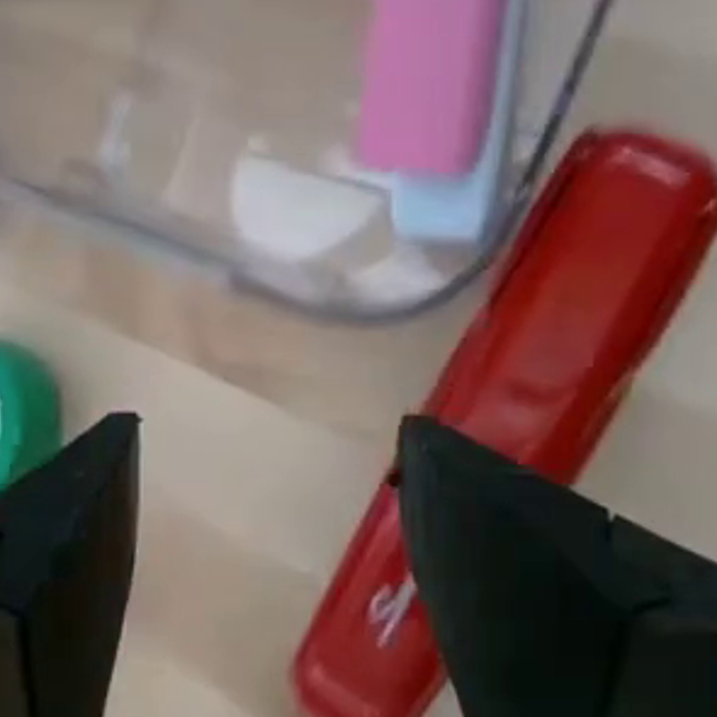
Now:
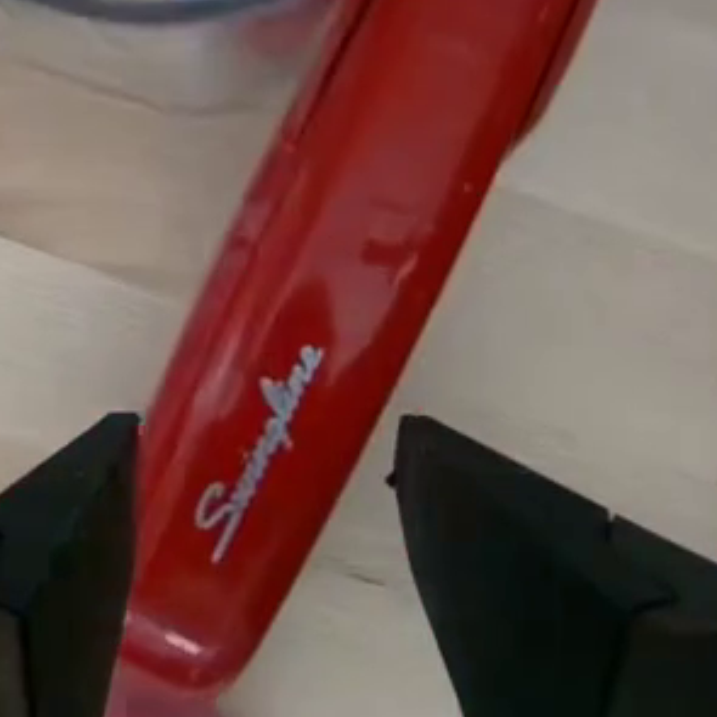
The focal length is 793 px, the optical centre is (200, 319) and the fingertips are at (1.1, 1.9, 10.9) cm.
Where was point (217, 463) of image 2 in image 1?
[388, 571]
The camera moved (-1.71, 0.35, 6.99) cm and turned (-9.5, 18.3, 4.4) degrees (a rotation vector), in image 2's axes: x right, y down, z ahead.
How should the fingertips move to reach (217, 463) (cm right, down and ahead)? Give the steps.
Same point in image 1: (388, 571)
Lens distortion: small
Corrected for the turn = (388, 571) rotated by (9.5, -18.3, -4.4) degrees = (141, 422)
Parallax in x = 141 − 217 = -76 px
Pixels from centre = 141 − 200 = -59 px
Depth = (focal length × move right − pixels from centre × move ahead) / parallax = (793 × (-1.71) − (-59) × 6.99) / (-76) = (-1356.03 − (-412.41)) / (-76) = -943.62 / (-76) = 12.4 cm
Right of the camera = (x − centre x) × depth / focal length = (217 − 200) × 12.4 / 793 = 0.3 cm
Down from the camera = (y − centre y) × depth / focal length = (463 − 319) × 12.4 / 793 = 2.3 cm
From the fingertips = (right, down, depth) − fingertips = (0.3, 2.3, 12.4) − (1.1, 1.9, 10.9) = (-0.8, 0.4, 1.5) cm
If I closed now, would that point be between the fingertips? maybe
